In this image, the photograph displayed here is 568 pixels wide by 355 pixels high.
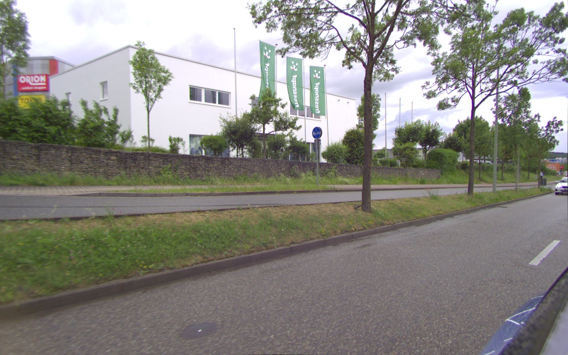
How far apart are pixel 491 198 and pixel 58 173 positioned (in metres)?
20.3

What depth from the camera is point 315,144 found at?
34.5 meters

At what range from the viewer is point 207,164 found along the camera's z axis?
1554 cm

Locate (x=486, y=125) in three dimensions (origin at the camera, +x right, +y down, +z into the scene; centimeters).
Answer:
(2745, -621, 3901)

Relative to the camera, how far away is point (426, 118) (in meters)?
32.3

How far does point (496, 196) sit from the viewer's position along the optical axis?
1596cm

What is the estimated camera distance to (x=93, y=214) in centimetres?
506

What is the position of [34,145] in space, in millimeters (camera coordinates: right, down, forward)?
(-9403, -1047, 11244)

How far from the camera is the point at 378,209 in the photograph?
8948 millimetres

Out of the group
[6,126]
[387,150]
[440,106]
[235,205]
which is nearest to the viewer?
[235,205]

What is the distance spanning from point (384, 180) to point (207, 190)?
1743cm

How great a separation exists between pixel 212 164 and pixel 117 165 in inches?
180

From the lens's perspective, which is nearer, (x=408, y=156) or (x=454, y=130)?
(x=408, y=156)

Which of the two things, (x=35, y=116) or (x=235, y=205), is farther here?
(x=35, y=116)

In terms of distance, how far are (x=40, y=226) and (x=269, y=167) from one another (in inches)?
557

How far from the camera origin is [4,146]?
1087 cm

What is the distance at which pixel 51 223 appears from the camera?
4612mm

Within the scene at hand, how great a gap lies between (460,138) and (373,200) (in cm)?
3729

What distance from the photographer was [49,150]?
11555 mm

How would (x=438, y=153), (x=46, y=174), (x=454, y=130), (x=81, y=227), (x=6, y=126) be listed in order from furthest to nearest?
(x=454, y=130)
(x=438, y=153)
(x=6, y=126)
(x=46, y=174)
(x=81, y=227)

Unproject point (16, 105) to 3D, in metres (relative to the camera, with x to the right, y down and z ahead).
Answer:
(-10.51, -2.62, 11.70)

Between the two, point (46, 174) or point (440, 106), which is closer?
point (46, 174)

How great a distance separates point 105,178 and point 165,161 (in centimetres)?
272
